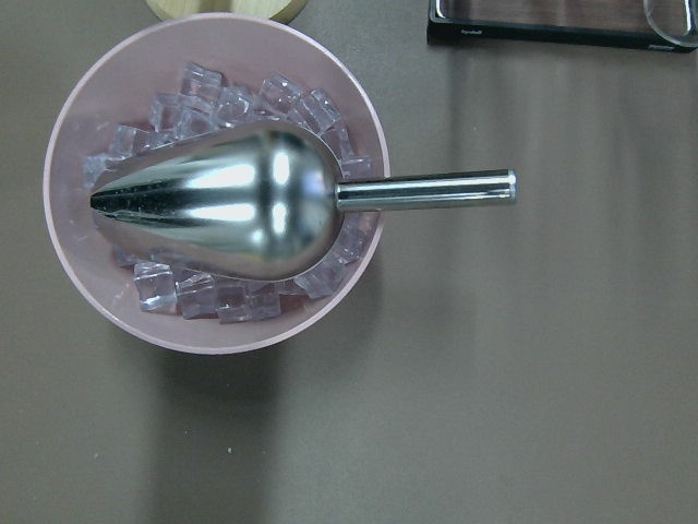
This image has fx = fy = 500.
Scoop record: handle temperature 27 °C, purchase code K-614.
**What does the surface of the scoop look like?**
It is smooth and shiny, with bright reflections on the metal.

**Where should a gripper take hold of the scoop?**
By its straight handle

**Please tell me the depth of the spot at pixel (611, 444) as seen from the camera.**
Roughly 37.2 centimeters

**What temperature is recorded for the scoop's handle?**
27 °C

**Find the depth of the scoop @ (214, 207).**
Roughly 28.0 centimeters

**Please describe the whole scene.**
A pink round bowl full of clear cubes sits on a grey-brown surface, with a metal scoop lying across the top. Part of a pale wooden object shows at the top edge, and a dark-edged tray with a clear round object is partly visible at the top right.

